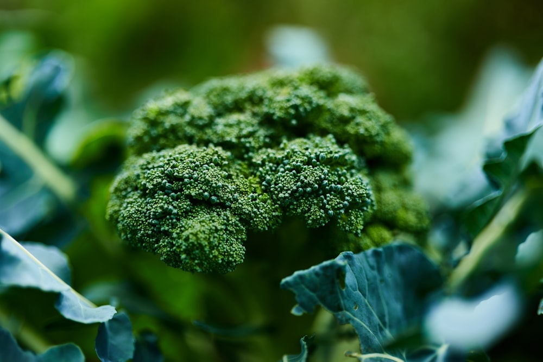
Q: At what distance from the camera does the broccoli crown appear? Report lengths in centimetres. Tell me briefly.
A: It's about 25.3 cm away.
